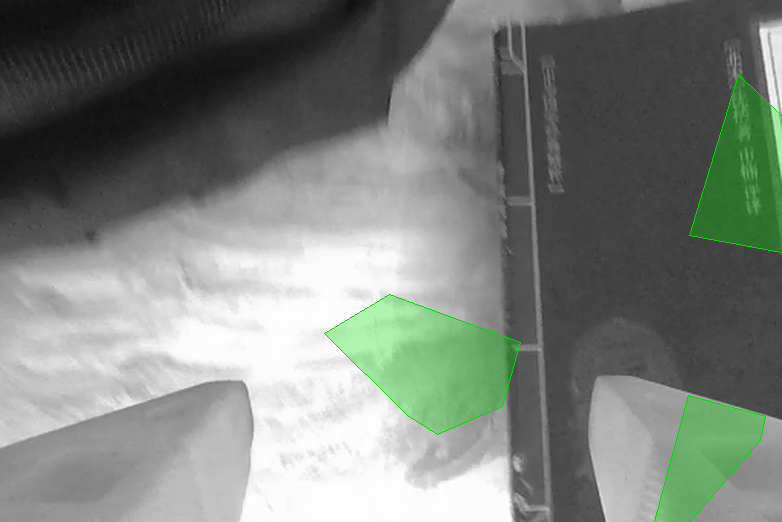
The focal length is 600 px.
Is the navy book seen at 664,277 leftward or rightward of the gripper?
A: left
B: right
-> B
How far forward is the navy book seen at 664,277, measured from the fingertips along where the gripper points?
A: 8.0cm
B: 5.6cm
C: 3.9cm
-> A
